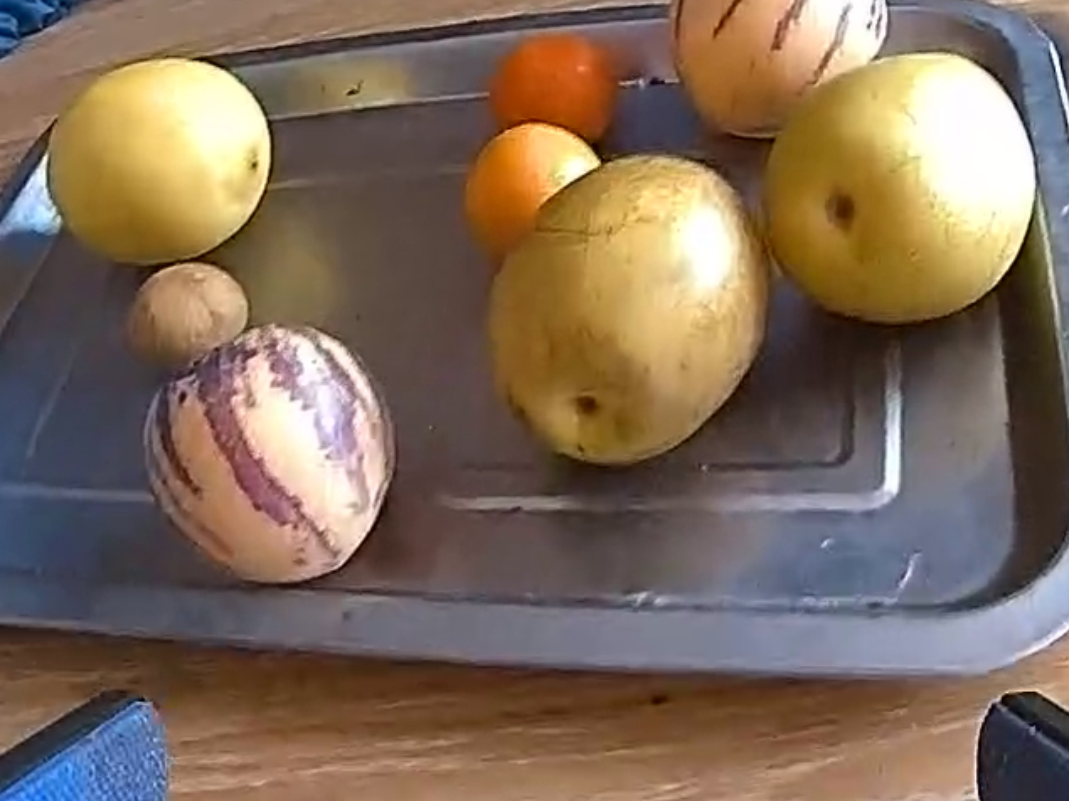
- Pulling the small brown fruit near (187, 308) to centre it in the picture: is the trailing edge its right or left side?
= left
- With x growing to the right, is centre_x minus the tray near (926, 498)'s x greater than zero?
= no
